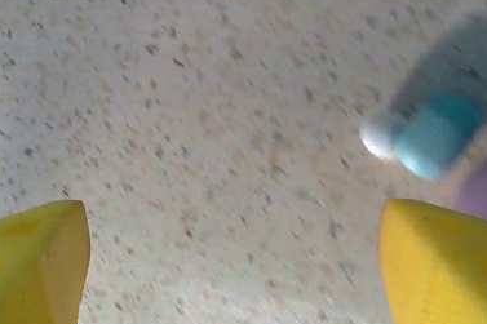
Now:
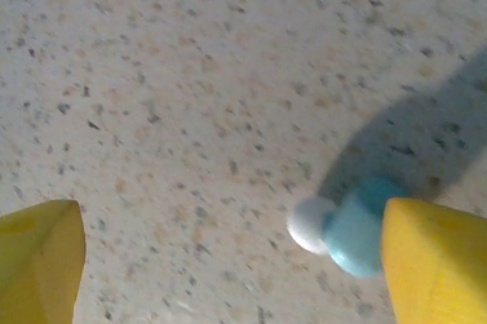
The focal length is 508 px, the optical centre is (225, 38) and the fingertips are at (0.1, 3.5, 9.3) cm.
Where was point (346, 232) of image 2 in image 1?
[417, 139]
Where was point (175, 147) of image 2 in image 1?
[254, 79]
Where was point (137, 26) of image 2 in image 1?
out of view
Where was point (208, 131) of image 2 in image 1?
[286, 63]
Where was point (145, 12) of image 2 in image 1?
out of view
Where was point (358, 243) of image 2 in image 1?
[427, 149]
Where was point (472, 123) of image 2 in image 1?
out of view
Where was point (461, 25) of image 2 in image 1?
out of view
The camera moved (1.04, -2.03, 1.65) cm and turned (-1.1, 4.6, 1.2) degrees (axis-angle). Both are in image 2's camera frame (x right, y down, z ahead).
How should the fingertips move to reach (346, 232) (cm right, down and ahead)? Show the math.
Match in image 1: (417, 139)
Lens distortion: small
Corrected for the turn = (417, 139) rotated by (1.1, -4.6, -1.2) degrees = (373, 123)
Parallax in y = 123 − 232 = -109 px
Pixels from centre = 123 − 38 = 85 px
Depth = (focal length × move down − pixels from centre × move ahead) / parallax = (508 × (-2.03) − 85 × 1.65) / (-109) = (-1031.24 − 140.25) / (-109) = -1171.49 / (-109) = 10.7 cm
Right of the camera = (x − centre x) × depth / focal length = (346 − 225) × 10.7 / 508 = 2.5 cm
Down from the camera = (y − centre y) × depth / focal length = (232 − 38) × 10.7 / 508 = 4.1 cm
From the fingertips = (right, down, depth) − fingertips = (2.5, 4.1, 10.7) − (0.1, 3.5, 9.3) = (2.4, 0.6, 1.4) cm
Between the fingers? maybe
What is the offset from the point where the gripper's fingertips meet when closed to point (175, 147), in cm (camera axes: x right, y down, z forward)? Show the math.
Match in image 1: (254, 79)
Lens distortion: small
Corrected for the turn = (254, 79) rotated by (1.1, -4.6, -1.2) degrees = (214, 69)
Parallax in y = 69 − 147 = -78 px
Pixels from centre = 69 − 38 = 31 px
Depth = (focal length × move down − pixels from centre × move ahead) / parallax = (508 × (-2.03) − 31 × 1.65) / (-78) = (-1031.24 − 51.15) / (-78) = -1082.39 / (-78) = 13.9 cm
Right of the camera = (x − centre x) × depth / focal length = (175 − 225) × 13.9 / 508 = -1.4 cm
Down from the camera = (y − centre y) × depth / focal length = (147 − 38) × 13.9 / 508 = 3.0 cm
From the fingertips = (right, down, depth) − fingertips = (-1.4, 3.0, 13.9) − (0.1, 3.5, 9.3) = (-1.5, -0.5, 4.6) cm
Between the fingers? no
